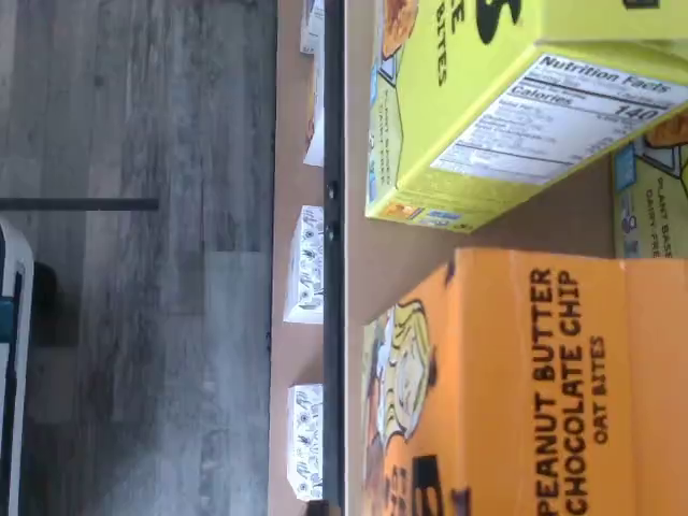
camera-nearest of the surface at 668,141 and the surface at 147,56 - The surface at 668,141.
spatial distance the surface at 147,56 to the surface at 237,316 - 43.9 cm.
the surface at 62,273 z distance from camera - 94.8 cm.
